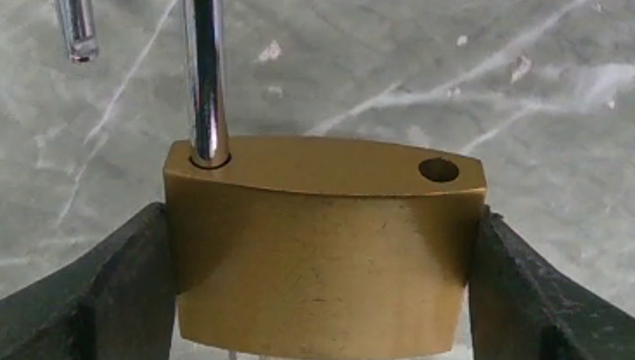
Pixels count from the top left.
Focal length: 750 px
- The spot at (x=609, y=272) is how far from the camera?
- The camera is 24.3cm from the spot at (x=609, y=272).
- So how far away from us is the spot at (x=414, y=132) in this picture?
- The spot at (x=414, y=132) sits about 20.0cm away.
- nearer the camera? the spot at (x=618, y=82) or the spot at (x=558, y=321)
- The spot at (x=558, y=321) is nearer.
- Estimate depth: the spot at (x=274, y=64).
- 18.3cm.
